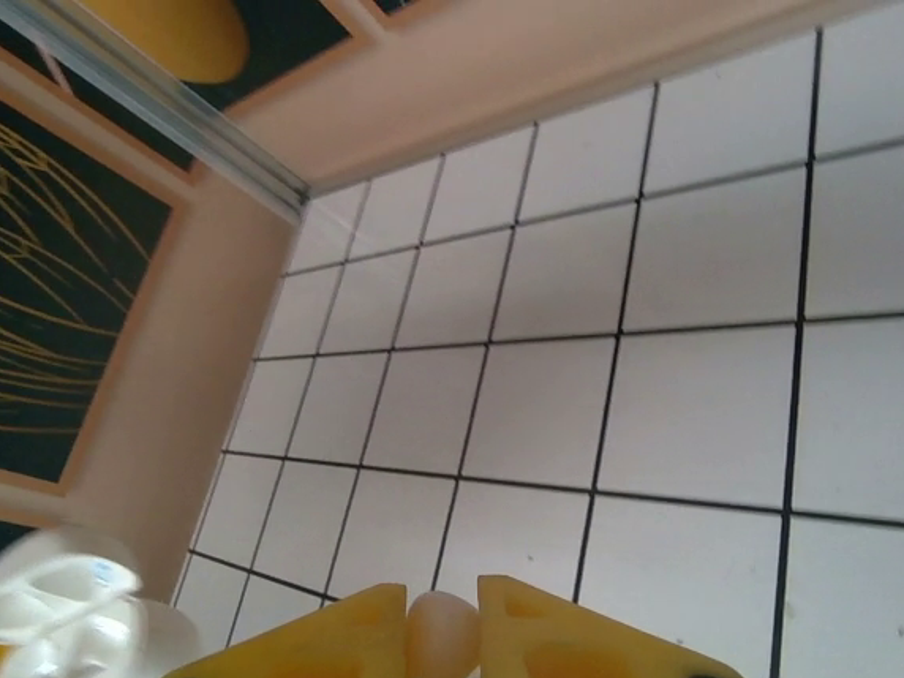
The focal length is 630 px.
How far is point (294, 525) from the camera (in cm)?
51.7
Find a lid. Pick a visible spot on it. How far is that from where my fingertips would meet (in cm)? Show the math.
Where the fingertips would meet: pixel (440, 616), depth ≈ 9.3 cm
Lid: pixel (56, 576), depth ≈ 13.7 cm
Ahead = object depth − fingertip depth = 13.7 − 9.3 = 4.4 cm
Right of the fingertips ≈ -8.4 cm
Down from the fingertips ≈ 0.8 cm
Distance = √(ahead² + right² + down²) = √(4.4² + (-8.4)² + 0.8²) = 9.5 cm
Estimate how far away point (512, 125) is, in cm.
54.2
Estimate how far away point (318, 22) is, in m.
0.53
